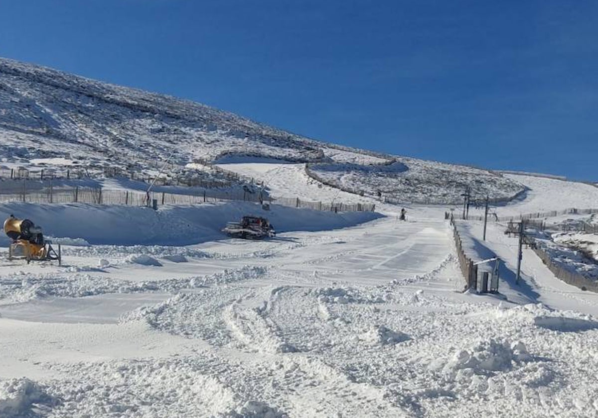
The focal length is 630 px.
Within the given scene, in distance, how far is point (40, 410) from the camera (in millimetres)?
7523

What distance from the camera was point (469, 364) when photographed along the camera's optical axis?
9531 millimetres

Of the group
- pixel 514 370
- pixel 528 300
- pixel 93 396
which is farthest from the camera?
pixel 528 300

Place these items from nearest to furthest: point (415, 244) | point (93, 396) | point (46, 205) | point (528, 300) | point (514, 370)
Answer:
point (93, 396), point (514, 370), point (528, 300), point (46, 205), point (415, 244)

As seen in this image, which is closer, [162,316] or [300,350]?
[300,350]

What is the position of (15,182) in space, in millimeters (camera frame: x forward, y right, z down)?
(44594, -20057, -1884)

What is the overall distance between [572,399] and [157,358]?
6.23 meters

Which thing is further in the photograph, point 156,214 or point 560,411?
point 156,214

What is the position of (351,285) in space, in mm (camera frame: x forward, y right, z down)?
(21328, 1760, 2586)

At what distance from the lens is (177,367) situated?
939 cm

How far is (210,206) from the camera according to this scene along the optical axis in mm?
47500

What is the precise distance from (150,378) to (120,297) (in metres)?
7.80

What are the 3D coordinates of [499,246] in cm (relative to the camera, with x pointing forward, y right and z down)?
(4753, 1511, 283)

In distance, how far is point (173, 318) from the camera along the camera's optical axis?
1343 centimetres

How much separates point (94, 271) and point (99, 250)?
6687 mm

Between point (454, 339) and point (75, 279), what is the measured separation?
11646 mm

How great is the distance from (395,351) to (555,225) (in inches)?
2753

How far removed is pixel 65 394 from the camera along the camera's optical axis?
8117mm

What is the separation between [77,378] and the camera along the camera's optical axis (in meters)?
8.84

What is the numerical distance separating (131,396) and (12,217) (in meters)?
19.0

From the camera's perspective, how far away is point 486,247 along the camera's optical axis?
44.6 metres

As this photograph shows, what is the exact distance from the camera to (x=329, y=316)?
14.2 m

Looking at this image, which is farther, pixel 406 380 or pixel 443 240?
pixel 443 240
